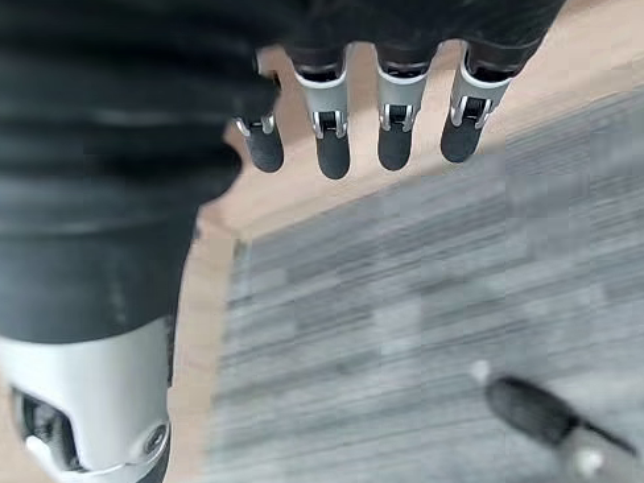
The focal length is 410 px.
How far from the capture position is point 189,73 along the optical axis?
0.172 feet

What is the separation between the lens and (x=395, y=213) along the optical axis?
70.0cm

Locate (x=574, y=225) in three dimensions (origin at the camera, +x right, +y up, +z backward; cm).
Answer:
(35.3, 2.3, -58.9)

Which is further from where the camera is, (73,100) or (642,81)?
(642,81)

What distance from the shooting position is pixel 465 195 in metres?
0.66

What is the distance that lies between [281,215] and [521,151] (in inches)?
15.81

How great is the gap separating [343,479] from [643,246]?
52.4 cm

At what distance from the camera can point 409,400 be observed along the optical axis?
1.980 feet

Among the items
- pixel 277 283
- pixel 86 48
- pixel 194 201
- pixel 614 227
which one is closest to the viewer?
pixel 86 48

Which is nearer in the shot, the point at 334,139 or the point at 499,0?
the point at 499,0

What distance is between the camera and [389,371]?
2.052 feet

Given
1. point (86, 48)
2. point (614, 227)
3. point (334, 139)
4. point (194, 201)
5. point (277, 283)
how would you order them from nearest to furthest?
point (86, 48)
point (194, 201)
point (334, 139)
point (614, 227)
point (277, 283)

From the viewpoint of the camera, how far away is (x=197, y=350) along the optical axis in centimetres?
64.5

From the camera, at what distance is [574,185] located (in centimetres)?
60.5

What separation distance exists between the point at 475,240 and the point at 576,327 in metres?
0.18

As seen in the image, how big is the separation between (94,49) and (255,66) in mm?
27

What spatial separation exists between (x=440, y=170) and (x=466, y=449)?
1.381 feet

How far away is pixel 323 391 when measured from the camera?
0.66m

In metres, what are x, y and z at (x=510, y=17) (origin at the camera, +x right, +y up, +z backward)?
(0.034, 0.040, -0.077)

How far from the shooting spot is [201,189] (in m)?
0.06

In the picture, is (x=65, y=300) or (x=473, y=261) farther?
(x=473, y=261)

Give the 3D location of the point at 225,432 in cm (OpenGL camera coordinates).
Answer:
(-16.7, -32.8, -69.9)
